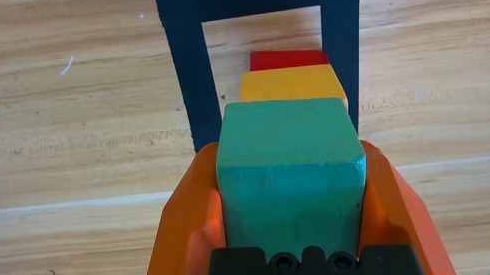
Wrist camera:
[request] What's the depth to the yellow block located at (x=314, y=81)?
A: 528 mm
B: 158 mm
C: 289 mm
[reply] B
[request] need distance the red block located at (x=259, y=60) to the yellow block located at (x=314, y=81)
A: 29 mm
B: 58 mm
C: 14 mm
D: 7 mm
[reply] B
